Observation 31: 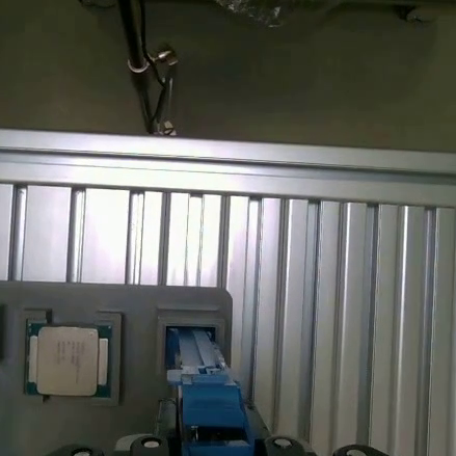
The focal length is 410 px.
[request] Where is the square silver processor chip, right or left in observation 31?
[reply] left
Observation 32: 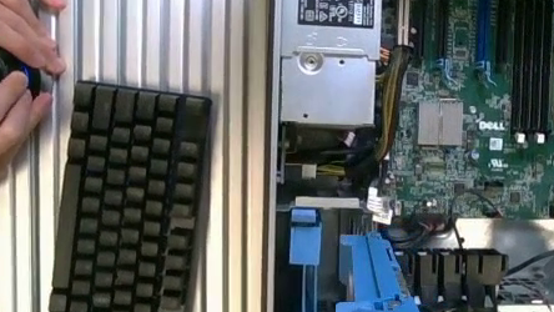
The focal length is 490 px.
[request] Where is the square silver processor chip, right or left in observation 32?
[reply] right
